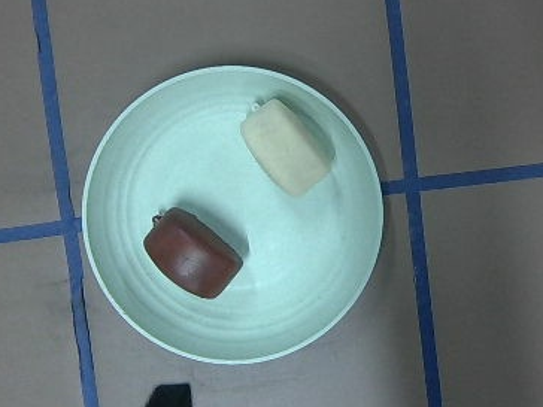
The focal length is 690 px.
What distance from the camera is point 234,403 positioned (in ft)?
1.68

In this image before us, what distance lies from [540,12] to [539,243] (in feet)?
0.54

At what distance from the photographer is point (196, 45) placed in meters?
0.48

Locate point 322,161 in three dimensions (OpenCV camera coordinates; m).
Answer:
(0.034, -0.027, 0.453)

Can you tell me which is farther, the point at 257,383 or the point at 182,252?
the point at 257,383

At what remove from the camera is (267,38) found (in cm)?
47.9

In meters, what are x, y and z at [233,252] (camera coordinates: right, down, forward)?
(-0.025, 0.033, 0.475)

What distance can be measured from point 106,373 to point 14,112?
196mm

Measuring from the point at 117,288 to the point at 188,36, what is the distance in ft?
0.59

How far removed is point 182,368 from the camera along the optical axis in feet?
1.68

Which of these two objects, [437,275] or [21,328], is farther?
[21,328]

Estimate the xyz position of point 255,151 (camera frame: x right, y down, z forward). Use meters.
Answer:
(-0.010, -0.034, 0.455)

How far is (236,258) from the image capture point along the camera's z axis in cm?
47.3

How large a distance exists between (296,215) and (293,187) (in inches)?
1.57

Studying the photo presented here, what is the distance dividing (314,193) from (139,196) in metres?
0.12

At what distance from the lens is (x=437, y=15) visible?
1.526 ft

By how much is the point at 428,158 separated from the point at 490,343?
140 millimetres

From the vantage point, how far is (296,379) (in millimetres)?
507

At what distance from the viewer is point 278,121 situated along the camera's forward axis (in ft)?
1.48

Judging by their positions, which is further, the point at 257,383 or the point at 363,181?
the point at 257,383

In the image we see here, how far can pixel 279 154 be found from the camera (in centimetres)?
44.8
